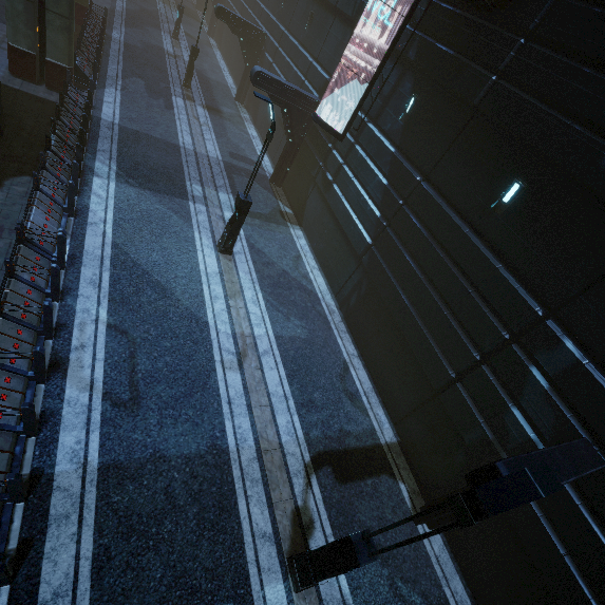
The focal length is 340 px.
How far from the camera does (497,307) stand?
8765 millimetres

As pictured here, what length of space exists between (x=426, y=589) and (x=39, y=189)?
1524cm

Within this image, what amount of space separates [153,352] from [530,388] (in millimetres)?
9567

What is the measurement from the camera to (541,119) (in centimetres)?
848

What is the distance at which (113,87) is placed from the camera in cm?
1895

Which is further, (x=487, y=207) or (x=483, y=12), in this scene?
(x=483, y=12)

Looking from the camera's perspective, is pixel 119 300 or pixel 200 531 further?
pixel 119 300

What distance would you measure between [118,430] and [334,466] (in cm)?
561

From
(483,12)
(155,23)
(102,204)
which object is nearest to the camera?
(483,12)

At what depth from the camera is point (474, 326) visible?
923 cm

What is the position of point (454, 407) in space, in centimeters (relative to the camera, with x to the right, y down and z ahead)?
(432, 299, 942)

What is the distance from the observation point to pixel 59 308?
879 centimetres

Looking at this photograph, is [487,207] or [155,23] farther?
[155,23]

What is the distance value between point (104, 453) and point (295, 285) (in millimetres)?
9141

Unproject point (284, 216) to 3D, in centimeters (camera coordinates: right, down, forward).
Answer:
(-94, -448, 1810)

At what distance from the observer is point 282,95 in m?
16.7

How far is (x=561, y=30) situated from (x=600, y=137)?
311 centimetres

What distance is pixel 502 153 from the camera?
9425 mm

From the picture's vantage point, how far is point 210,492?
7435 mm

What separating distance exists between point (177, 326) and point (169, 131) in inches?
526

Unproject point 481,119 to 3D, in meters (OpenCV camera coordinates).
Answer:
(5.26, -5.32, 10.07)

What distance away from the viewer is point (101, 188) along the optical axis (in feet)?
42.0

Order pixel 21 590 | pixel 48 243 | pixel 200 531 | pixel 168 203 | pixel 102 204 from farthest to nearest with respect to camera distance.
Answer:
1. pixel 168 203
2. pixel 102 204
3. pixel 48 243
4. pixel 200 531
5. pixel 21 590
